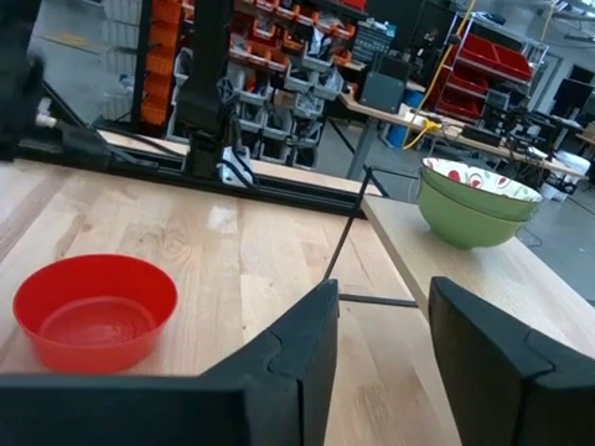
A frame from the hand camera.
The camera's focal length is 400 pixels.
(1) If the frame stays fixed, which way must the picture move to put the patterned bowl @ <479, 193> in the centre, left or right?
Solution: left
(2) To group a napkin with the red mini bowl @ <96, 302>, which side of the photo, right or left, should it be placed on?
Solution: left
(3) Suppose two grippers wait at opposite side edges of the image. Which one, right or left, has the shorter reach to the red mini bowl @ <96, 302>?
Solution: left
